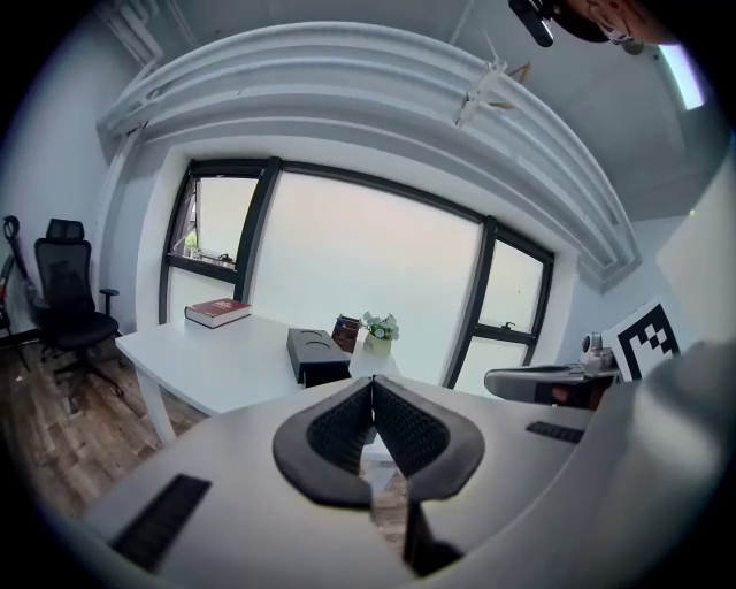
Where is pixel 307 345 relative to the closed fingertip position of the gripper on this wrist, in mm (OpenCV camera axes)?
(-201, 111, 402)

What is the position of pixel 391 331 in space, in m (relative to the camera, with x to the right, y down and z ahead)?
(0.092, 0.159, 0.701)

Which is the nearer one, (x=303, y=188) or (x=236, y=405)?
(x=236, y=405)

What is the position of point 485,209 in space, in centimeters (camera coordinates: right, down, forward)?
(85.9, -61.6, 106.7)

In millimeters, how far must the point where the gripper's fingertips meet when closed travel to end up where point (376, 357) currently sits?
639

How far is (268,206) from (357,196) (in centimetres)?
63.8

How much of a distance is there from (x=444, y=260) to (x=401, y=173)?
67.6 centimetres

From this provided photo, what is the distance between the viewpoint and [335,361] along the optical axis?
46.1 centimetres

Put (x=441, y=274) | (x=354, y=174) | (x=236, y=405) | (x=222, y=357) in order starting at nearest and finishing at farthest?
(x=236, y=405) < (x=222, y=357) < (x=354, y=174) < (x=441, y=274)

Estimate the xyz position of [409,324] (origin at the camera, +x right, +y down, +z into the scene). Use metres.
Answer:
(0.298, 0.233, 1.240)

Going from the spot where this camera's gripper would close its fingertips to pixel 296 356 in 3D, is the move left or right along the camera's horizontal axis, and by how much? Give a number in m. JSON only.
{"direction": "left", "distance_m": 0.214}

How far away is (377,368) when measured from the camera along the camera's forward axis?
0.611 meters

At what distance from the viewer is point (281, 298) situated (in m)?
1.149

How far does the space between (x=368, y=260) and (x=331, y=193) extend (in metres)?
0.547

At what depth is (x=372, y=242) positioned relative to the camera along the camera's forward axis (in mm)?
1164

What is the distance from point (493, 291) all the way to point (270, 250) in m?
1.752

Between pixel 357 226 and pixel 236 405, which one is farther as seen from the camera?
pixel 357 226

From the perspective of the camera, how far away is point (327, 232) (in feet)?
3.721

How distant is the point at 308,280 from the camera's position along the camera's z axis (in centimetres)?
115.3

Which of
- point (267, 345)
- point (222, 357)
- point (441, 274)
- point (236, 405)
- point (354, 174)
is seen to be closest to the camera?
point (236, 405)

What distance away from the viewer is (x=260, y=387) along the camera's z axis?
353mm

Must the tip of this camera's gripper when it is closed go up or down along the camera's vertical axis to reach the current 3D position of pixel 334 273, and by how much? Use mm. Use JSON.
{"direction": "up", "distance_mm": 191}

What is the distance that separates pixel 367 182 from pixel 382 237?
0.402 meters

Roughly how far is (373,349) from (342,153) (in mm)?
1104

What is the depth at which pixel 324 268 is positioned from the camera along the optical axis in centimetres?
115.5

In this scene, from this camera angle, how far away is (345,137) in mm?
766

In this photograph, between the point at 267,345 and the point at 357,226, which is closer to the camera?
the point at 267,345
